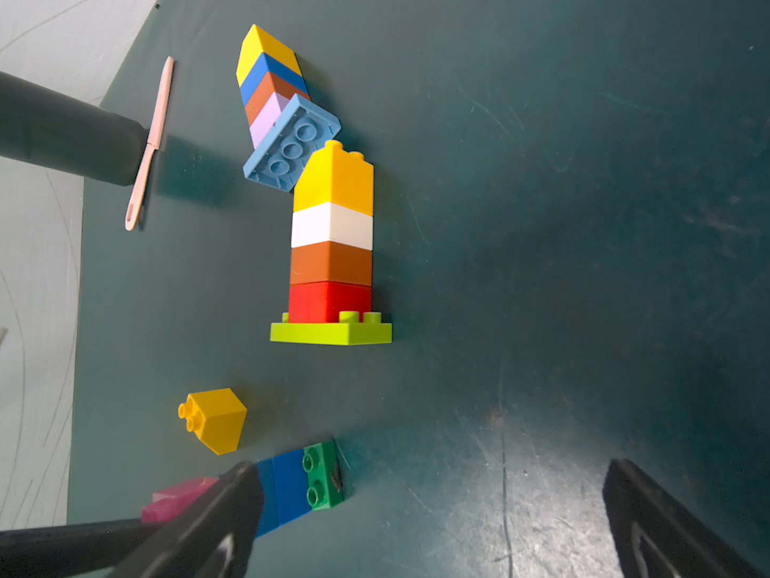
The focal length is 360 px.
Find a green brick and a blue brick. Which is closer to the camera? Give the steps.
Green brick: pixel (320, 463), depth ≈ 20.1 cm
Blue brick: pixel (306, 127), depth ≈ 22.8 cm
Compare the depths: 20.1 < 22.8
Answer: green brick
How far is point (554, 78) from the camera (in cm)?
15.7
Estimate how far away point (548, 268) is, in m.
0.149
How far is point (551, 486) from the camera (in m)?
0.139
